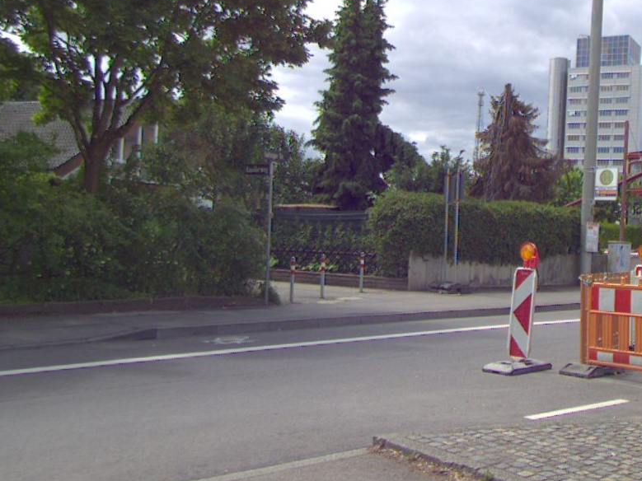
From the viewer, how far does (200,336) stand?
37.9 ft

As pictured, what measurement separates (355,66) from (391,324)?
14.3 metres

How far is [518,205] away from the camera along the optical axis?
22011 mm

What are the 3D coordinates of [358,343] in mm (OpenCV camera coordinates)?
(530, 1346, 11059)

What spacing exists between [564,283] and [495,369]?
13.6m

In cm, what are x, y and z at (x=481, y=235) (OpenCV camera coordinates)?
(436, -13, 2155)

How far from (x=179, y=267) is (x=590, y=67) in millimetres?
14302

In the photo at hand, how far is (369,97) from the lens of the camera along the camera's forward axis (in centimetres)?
2580

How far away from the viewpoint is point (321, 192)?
2604cm

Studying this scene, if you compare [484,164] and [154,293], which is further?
[484,164]

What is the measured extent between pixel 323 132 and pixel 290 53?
1083cm

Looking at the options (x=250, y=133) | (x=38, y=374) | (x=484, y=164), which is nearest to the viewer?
(x=38, y=374)

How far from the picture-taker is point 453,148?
2176 cm

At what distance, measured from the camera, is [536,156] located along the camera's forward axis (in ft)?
85.3

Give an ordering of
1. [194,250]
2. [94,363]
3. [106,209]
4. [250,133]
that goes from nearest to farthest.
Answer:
[94,363] < [106,209] < [194,250] < [250,133]

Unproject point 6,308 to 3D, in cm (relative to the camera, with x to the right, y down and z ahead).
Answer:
(-480, 100, 1305)

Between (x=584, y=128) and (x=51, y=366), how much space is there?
18.4 m

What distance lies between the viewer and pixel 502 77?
25850 millimetres

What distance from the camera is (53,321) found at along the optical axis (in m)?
12.1

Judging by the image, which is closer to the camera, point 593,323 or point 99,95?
point 593,323

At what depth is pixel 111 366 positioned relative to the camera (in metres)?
9.13

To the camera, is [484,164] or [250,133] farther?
[484,164]

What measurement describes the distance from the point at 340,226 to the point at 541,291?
6.41m
